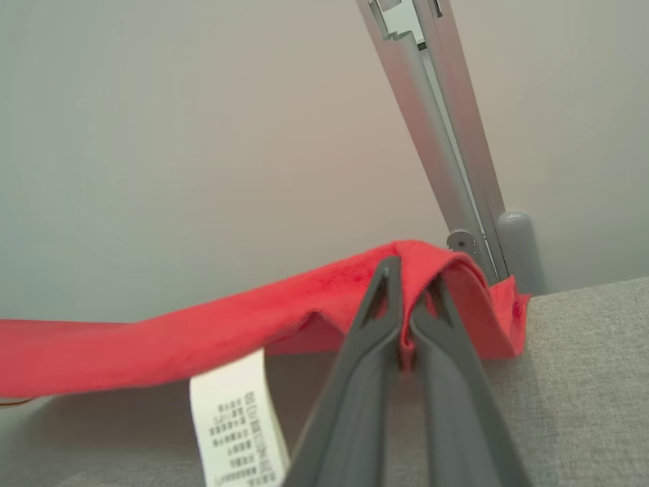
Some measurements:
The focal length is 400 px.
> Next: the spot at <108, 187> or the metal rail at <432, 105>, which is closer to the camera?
The metal rail at <432, 105>.
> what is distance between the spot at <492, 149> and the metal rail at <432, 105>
About 8.2 centimeters.
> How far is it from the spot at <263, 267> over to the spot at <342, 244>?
About 13.4 centimeters.
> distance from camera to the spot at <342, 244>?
About 54.1 centimeters.
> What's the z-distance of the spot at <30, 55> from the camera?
About 49.1 centimeters.
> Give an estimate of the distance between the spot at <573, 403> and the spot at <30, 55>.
About 61.5 centimeters.
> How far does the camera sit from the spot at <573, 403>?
About 15.1 centimeters.
